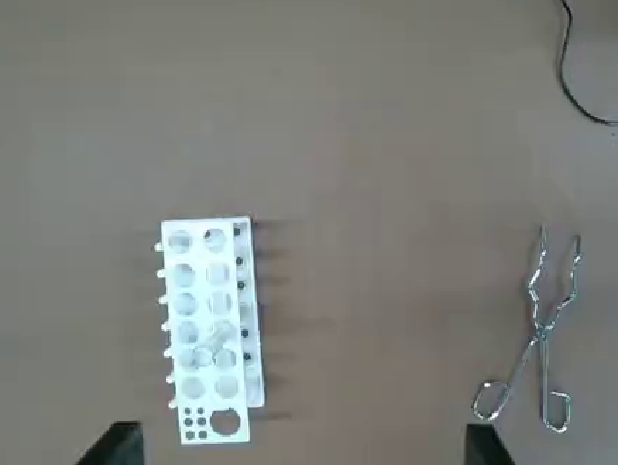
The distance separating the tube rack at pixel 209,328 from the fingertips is 15.5 inches.
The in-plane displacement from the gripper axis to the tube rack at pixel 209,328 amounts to 4.8 inches to the left and 2.7 inches down.
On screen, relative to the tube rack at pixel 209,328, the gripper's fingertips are lower.
